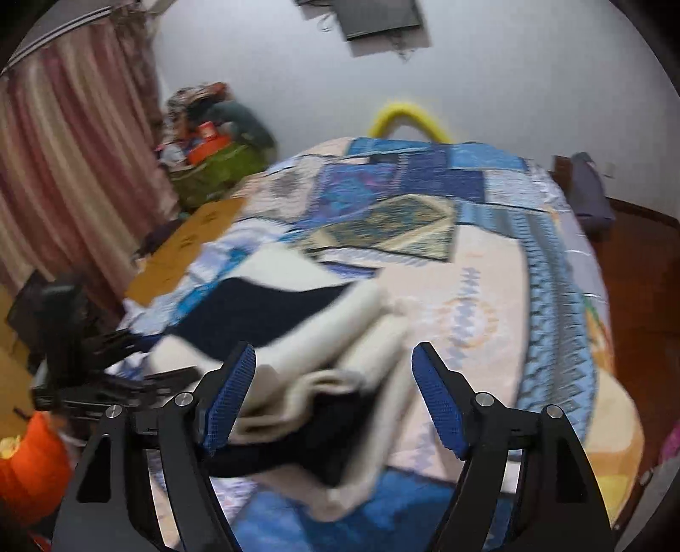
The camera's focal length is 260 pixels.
[request] Measure the straight-line distance from point [438, 100] to point [350, 233]. In m, please. Roughly is fine.
[reply] ~1.17 meters
[request] Tell me which of point [398, 104] and point [439, 466] is more distant from the lens.
[reply] Point [398, 104] is deeper.
[request] What distance separates point [350, 233] from the camera, in m? Roughly is fine.
[reply] Close to 0.38 meters.
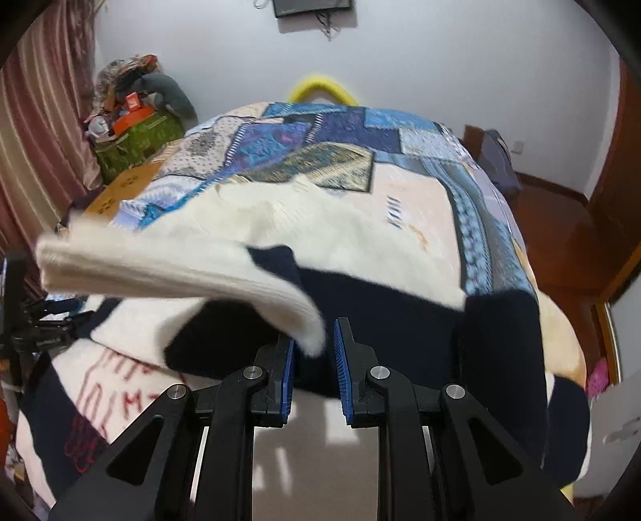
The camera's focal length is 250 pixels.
[request] Measure the straight-line distance from point [382, 242] to point [295, 213]. In m, please. Roughly is fine.
[reply] ~0.08 meters
[request] Tell me which of point [251, 368] and point [382, 242] is more distant from the lens.
[reply] Point [382, 242] is deeper.
[request] What distance separates point [262, 60] from the camera, in m? Roughly is fine.
[reply] Close to 1.02 meters.
